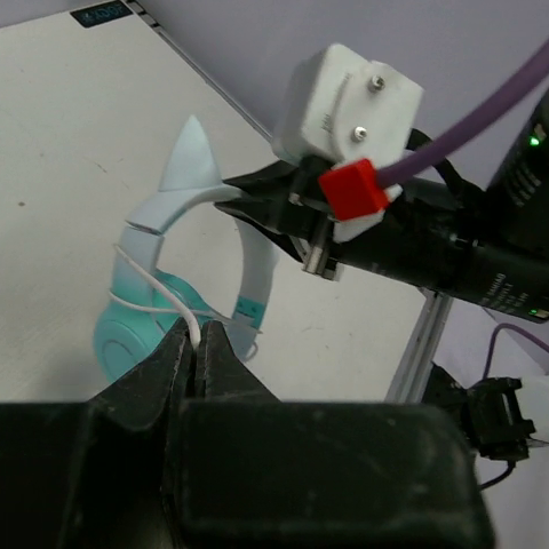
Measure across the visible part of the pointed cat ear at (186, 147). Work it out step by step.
Real size: about 4.1 cm
Endpoints: (185, 124), (190, 188)
Apparent size = sqrt((190 - 185)^2 + (188 - 124)^2) = 64 px
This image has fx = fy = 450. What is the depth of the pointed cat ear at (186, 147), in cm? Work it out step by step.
Depth = focal length * real size / apparent size = 450 * 4.1 / 64 = 28.8 cm
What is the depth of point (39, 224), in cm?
48.1
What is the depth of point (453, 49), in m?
0.59
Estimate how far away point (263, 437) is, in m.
0.03
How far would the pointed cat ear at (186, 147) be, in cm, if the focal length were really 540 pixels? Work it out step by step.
Depth = focal length * real size / apparent size = 540 * 4.1 / 64 = 34.6 cm
